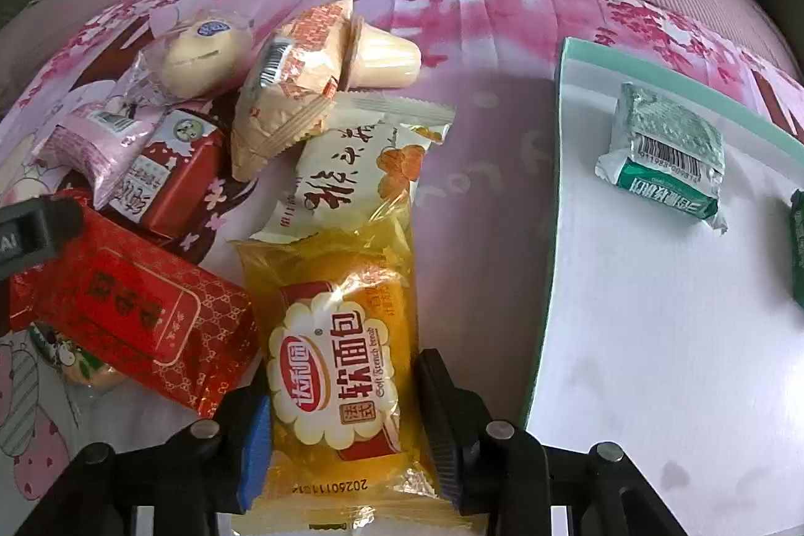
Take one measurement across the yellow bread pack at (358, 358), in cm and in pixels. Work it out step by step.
True size ~ 4.4 cm
Endpoints: (264, 368), (415, 353)
Size in pixels = sqrt((415 - 264)**2 + (368 - 353)**2) = 152 px
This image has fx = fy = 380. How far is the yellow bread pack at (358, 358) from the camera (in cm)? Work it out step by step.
Distance from the camera = focal length * true size / size in pixels = 380 * 4.4 / 152 = 11.0 cm
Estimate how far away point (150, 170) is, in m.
0.17
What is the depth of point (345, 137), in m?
0.16
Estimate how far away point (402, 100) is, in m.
0.17
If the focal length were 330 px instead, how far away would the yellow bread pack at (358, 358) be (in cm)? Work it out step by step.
Distance from the camera = focal length * true size / size in pixels = 330 * 4.4 / 152 = 9.6 cm
